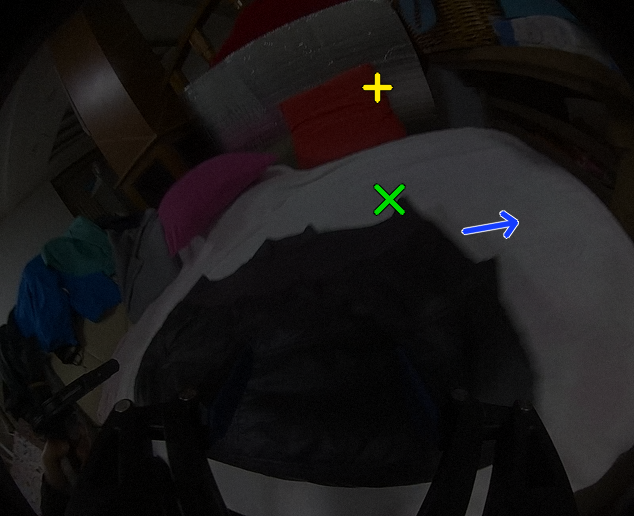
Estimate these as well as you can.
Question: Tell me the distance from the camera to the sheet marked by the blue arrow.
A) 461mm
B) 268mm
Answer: B

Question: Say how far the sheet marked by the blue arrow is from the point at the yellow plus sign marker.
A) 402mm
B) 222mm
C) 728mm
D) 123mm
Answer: C

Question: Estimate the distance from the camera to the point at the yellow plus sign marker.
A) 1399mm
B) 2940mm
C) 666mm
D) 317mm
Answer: C

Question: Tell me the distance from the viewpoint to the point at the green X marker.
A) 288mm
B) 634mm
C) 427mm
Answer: C

